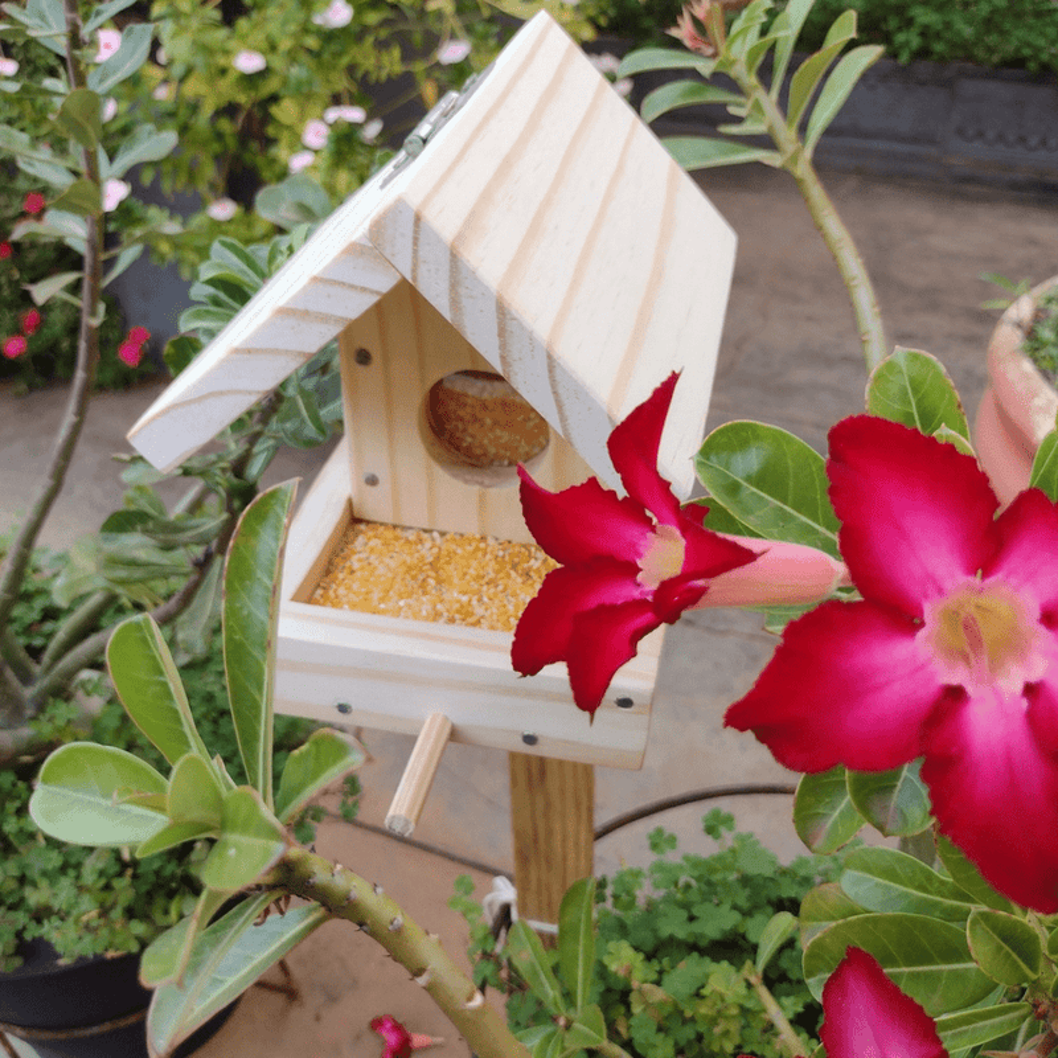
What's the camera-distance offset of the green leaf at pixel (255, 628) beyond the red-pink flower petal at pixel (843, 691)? 0.088 m
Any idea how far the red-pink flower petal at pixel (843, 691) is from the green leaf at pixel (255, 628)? 0.155 m
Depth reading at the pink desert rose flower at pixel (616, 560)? 0.332 m
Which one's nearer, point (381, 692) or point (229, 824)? point (229, 824)
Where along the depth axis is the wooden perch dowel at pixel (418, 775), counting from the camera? 0.503 m
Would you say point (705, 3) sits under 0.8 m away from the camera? yes
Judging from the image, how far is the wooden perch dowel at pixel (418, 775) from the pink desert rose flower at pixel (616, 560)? 0.193 m
